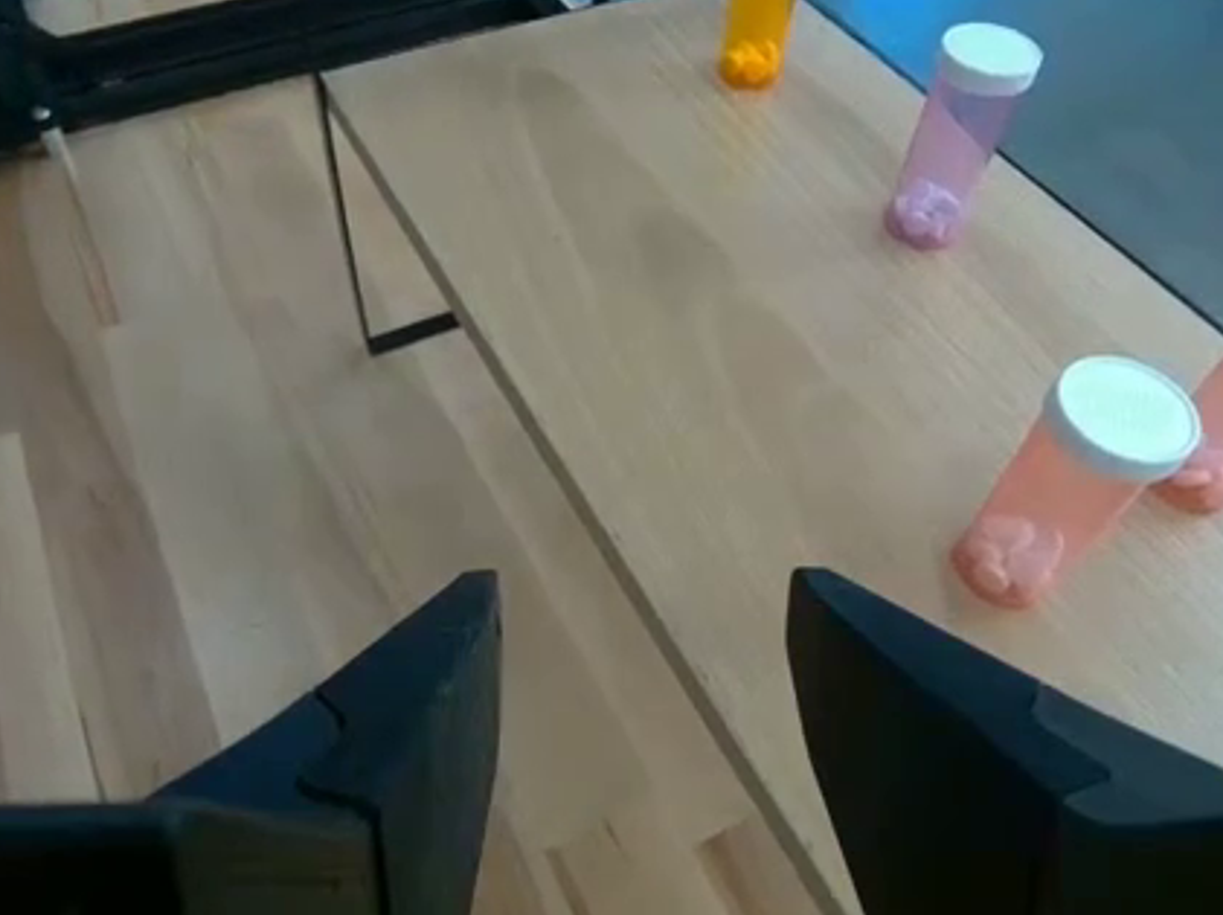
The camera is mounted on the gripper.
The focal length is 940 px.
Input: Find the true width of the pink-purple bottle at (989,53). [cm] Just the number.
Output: 2.4
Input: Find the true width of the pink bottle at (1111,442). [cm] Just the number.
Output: 2.3
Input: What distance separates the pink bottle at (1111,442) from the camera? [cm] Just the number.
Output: 17.1
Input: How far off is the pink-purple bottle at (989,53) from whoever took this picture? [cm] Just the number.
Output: 25.0
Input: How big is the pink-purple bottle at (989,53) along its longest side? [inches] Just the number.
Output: 2.5
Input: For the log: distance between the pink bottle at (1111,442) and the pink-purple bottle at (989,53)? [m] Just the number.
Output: 0.132
